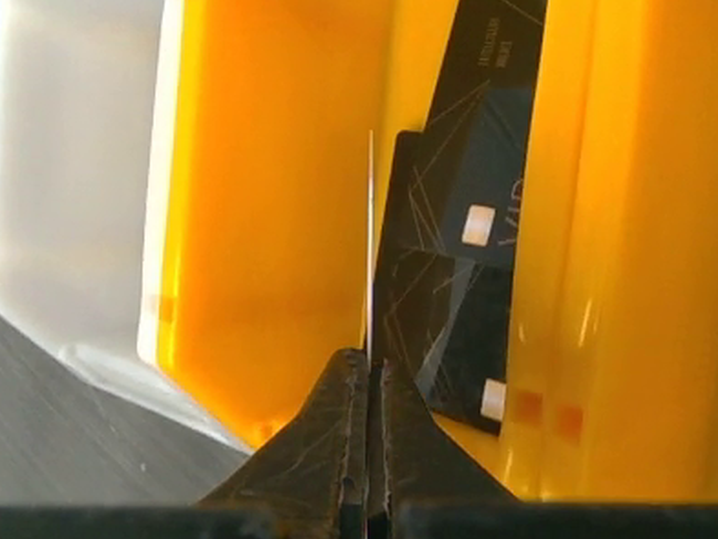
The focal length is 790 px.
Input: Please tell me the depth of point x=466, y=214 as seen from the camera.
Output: 0.231 meters.
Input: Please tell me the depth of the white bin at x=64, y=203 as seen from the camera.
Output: 0.315 meters.
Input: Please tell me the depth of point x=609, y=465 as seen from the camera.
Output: 0.144 meters.
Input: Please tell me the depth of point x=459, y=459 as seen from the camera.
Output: 0.091 meters.
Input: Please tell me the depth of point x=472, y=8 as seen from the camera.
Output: 0.233 meters.
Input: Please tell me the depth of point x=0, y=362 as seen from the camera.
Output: 0.459 meters.
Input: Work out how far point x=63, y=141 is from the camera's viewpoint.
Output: 0.310 meters.
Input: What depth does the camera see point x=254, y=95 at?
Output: 0.224 meters.
